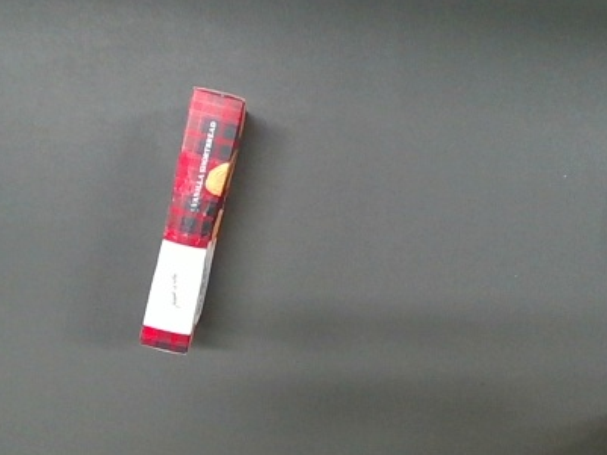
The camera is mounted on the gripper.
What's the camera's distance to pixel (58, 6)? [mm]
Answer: 511 mm
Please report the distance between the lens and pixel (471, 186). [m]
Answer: 0.563 m
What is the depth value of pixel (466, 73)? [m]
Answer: 0.553 m
